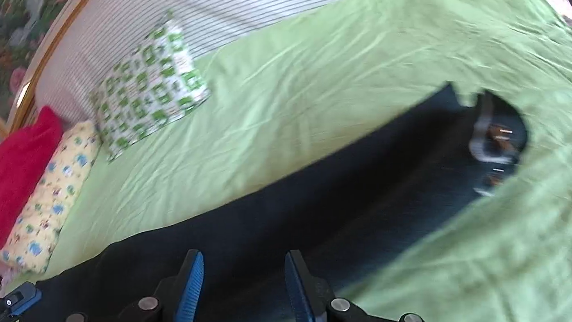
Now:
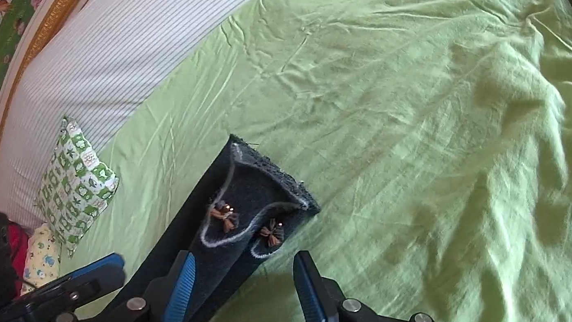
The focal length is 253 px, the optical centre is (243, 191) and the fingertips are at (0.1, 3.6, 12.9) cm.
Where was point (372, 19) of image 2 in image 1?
[528, 56]
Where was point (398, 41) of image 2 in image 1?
[548, 83]
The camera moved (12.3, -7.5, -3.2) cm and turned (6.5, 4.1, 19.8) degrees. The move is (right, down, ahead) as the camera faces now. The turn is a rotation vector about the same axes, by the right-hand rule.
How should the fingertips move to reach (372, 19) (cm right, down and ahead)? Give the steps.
In image 1: (528, 56)
Lens distortion: too large to triangulate
Depth ~ 17.8 cm
Right of the camera ~ 12.4 cm
Down from the camera ~ -16.5 cm
Offset = (right, down, depth) - fingertips = (12.4, -16.5, 17.8) - (0.1, 3.6, 12.9) = (12.3, -20.1, 4.9) cm
Between the fingers? no
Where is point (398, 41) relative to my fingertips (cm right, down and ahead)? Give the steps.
In image 1: (548, 83)
Lens distortion: too large to triangulate
Depth ~ 14.8 cm
Right of the camera ~ 12.5 cm
Down from the camera ~ -12.0 cm
Offset = (right, down, depth) - fingertips = (12.5, -12.0, 14.8) - (0.1, 3.6, 12.9) = (12.4, -15.6, 1.9) cm
Between the fingers? no
